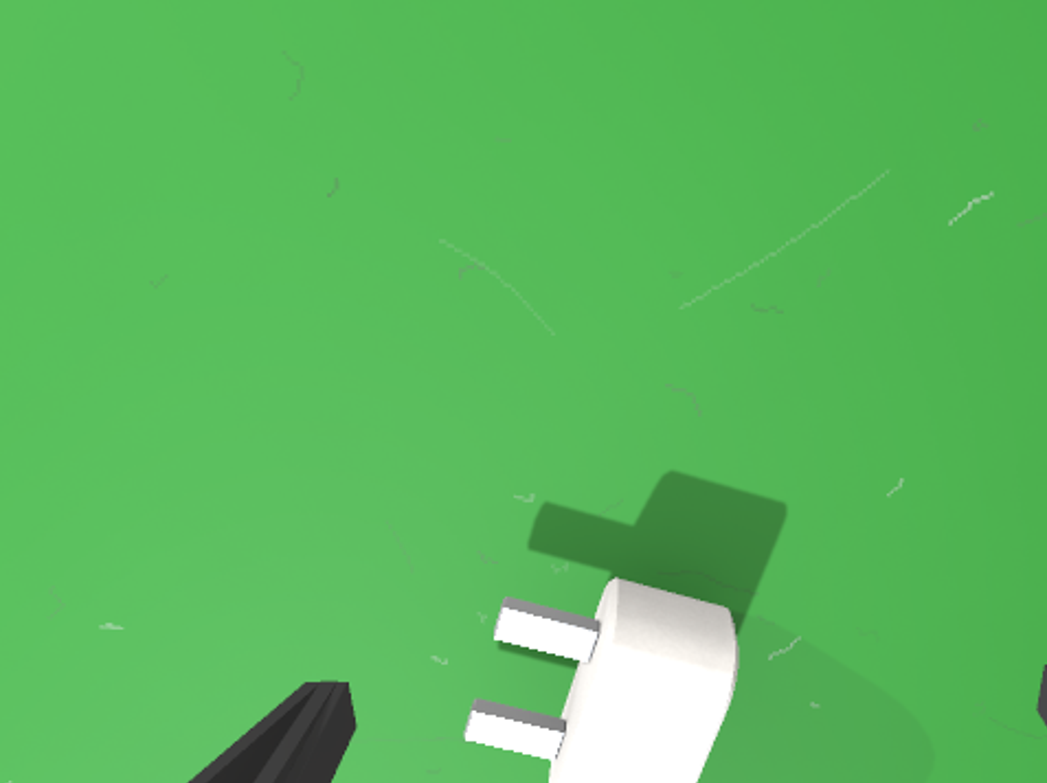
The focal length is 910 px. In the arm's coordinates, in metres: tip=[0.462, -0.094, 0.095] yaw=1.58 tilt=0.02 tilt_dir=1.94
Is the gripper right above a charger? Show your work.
Charger: at (622, 702)
Where the gripper would land: (668, 431)
Error right in the picture ≈ -0.009 m
Error up in the picture ≈ -0.037 m
Picture right, in the arm's axes = (cos(yaw), sin(yaw)) = (cos(1.58), sin(1.58)) = (-0.009, 1.000)
Picture up, in the arm's axes = (-sin(yaw), cos(yaw)) = (-1.000, -0.009)
Move = error right × picture right + error up × picture up = -0.009 × (-0.009, 1.000) + (-0.037) × (-1.000, -0.009) = (0.037, -0.009) m
Target = tip + move = (0.462, -0.094) + (0.037, -0.009) = (0.499, -0.103) m
Distance to move = √(0.037² + (-0.009)²) = 0.038 m
Lined up (within 0.02 m)? 0.038 ≥ 0.02, so no
